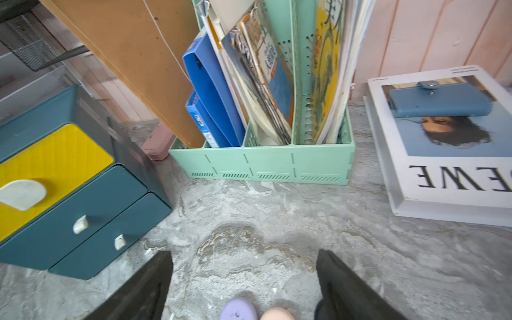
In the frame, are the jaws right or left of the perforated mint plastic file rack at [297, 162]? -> Left
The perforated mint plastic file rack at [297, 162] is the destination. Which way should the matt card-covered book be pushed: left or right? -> Left
